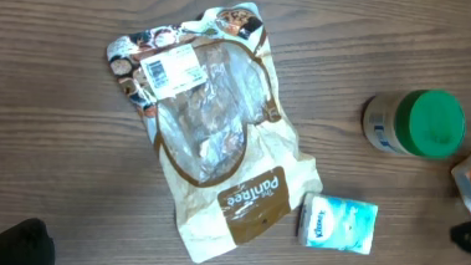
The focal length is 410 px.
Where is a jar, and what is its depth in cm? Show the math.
Pixel: (414, 120)
Endpoints: (363, 123), (465, 123)
Size in pixels = 465 − 363 = 102 px
True size ≈ 10.0 cm
Distance from the camera = focal length × true size ÷ size in pixels = 410 × 10.0 ÷ 102 = 40.2 cm
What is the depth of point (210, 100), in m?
0.379
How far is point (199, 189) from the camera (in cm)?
38.0
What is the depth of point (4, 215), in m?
0.351
